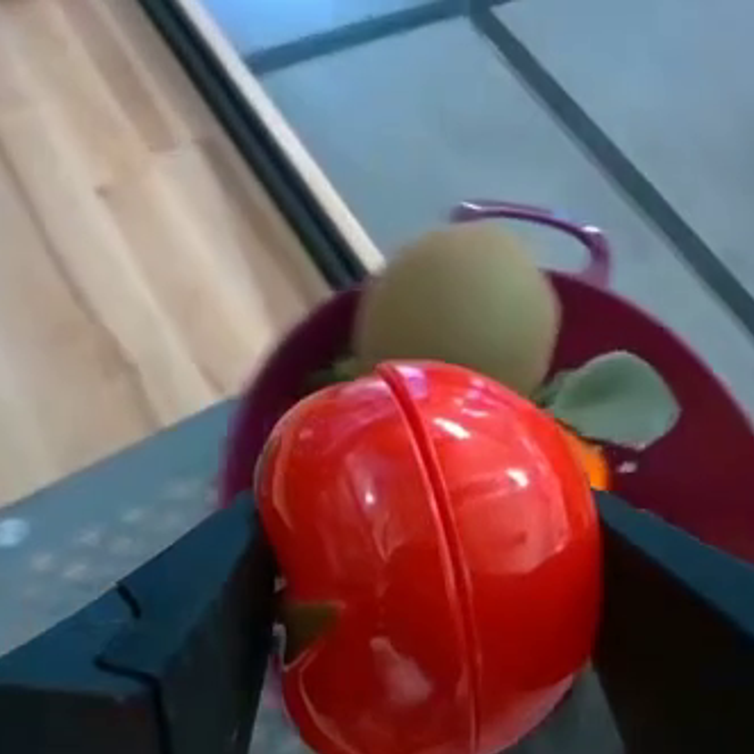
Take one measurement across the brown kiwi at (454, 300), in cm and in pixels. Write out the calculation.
Real size ≈ 4.7 cm
Edges: (367, 287), (560, 317)
Apparent size = √((560 − 367)² + (317 − 287)²) = 195 px
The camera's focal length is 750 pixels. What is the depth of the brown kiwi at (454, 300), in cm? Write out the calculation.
Distance = focal length × real size ÷ apparent size = 750 × 4.7 ÷ 195 = 18.1 cm
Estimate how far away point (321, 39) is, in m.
1.800
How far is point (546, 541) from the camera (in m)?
0.088
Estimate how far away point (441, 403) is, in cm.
9.5
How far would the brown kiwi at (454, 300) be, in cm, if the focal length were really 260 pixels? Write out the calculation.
Distance = focal length × real size ÷ apparent size = 260 × 4.7 ÷ 195 = 6.3 cm
